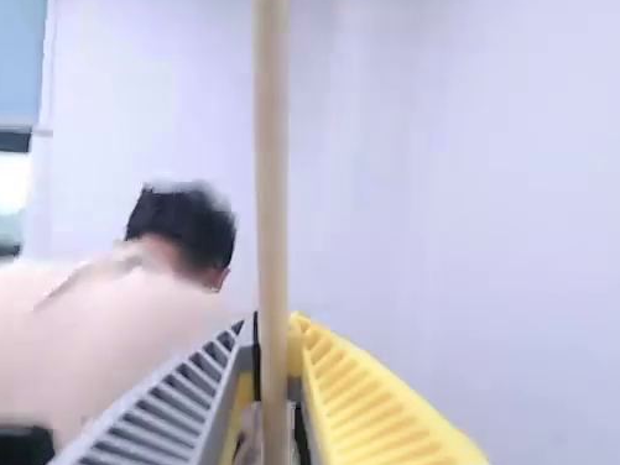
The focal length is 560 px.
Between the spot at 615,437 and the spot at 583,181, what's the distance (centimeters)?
About 41.9 centimeters apart.
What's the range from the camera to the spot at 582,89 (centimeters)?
I'd say 94.0 centimeters.
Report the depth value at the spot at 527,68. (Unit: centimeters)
The depth is 104.1 centimeters.
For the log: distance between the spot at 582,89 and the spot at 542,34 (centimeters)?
It's about 14.0 centimeters.
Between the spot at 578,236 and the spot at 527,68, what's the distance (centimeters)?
Approximately 32.2 centimeters.
